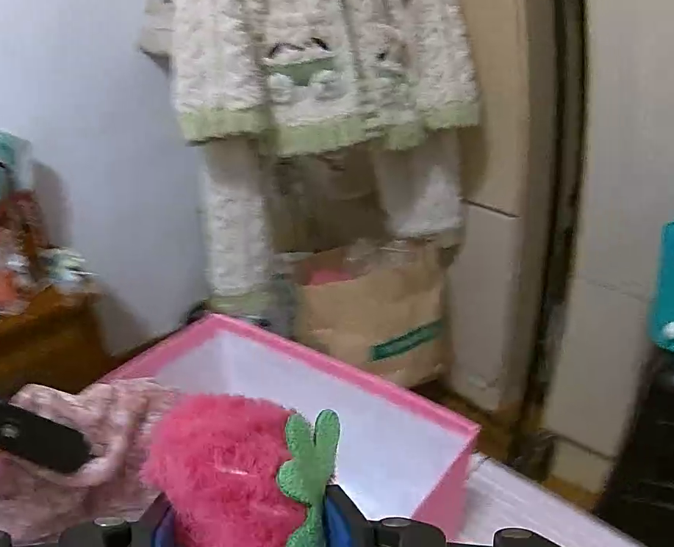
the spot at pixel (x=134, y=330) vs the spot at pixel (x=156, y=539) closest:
the spot at pixel (x=156, y=539)
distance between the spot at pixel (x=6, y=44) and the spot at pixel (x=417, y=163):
38.0 inches
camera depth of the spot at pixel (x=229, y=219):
36.6 inches
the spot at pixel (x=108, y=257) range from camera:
54.4 inches
